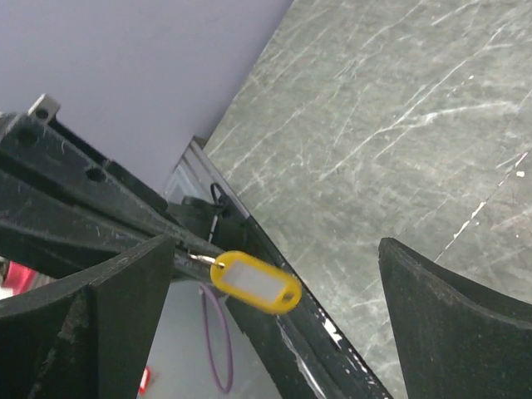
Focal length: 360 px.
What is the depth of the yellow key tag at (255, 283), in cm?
18.0
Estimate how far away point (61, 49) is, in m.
0.56
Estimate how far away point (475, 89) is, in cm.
39.8
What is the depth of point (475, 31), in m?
0.41
